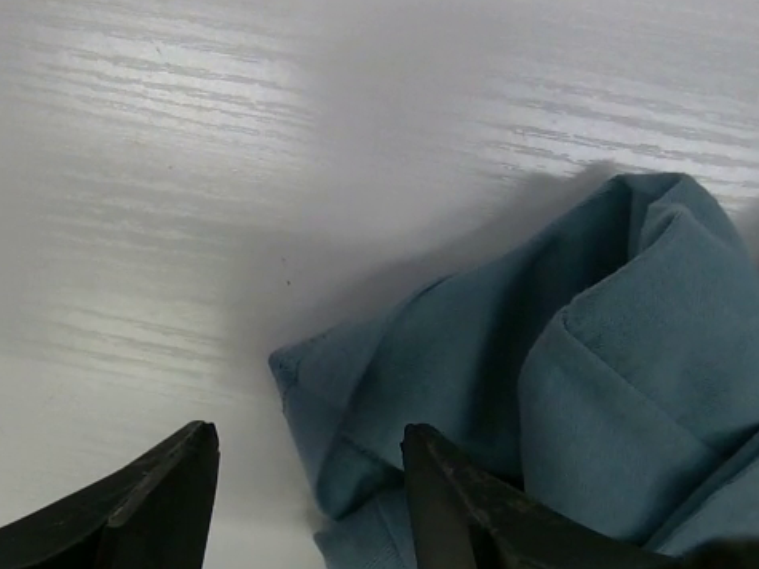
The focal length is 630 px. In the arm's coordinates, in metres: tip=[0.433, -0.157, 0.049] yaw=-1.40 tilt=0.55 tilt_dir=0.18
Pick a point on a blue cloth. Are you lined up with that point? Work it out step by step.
Blue cloth: at (617, 368)
Where the gripper would land: (310, 404)
Offset right in the picture ≈ 0.065 m
Offset up in the picture ≈ 0.021 m
Picture right, in the arm's axes = (cos(yaw), sin(yaw)) = (cos(-1.40), sin(-1.40)) = (0.170, -0.985)
Picture up, in the arm's axes = (-sin(yaw), cos(yaw)) = (0.985, 0.170)
Move = offset right × picture right + offset up × picture up = 0.065 × (0.170, -0.985) + 0.021 × (0.985, 0.170) = (0.032, -0.060) m
Target = tip + move = (0.433, -0.157) + (0.032, -0.060) = (0.465, -0.217) m
Distance to move = √(0.032² + (-0.060)²) = 0.068 m
Lined up (within 0.02 m)? 0.068 ≥ 0.02, so no
